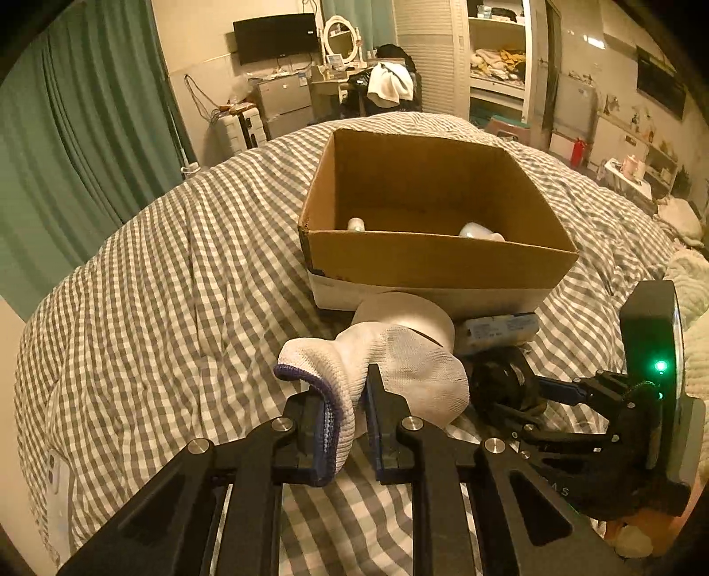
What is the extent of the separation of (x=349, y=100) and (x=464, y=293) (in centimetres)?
175.1

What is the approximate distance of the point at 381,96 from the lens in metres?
1.145

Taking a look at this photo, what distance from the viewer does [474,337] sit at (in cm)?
19.1

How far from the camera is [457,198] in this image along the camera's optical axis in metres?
0.319

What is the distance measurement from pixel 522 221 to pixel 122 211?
2486 millimetres

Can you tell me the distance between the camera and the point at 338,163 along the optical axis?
11.19 inches

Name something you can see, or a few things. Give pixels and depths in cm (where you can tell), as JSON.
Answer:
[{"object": "small can", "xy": [356, 225]}, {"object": "white bottle", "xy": [477, 231]}, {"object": "checked bedspread", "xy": [177, 288], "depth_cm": 31.8}, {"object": "white sock", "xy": [390, 368], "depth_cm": 12.8}]

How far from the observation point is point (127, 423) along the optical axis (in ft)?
0.689

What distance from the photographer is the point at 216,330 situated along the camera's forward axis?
0.919 feet

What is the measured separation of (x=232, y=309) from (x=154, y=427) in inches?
6.42

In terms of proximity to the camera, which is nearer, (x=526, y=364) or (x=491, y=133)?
(x=526, y=364)

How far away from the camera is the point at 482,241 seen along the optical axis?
155mm

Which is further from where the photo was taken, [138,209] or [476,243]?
[138,209]

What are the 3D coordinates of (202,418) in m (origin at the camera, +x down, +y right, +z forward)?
(0.108, -0.133, 0.216)

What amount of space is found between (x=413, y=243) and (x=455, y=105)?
2888mm

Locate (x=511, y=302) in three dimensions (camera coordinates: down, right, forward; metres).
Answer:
(0.000, 0.145, 0.204)

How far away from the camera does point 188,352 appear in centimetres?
26.5

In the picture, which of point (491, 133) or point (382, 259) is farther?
point (491, 133)
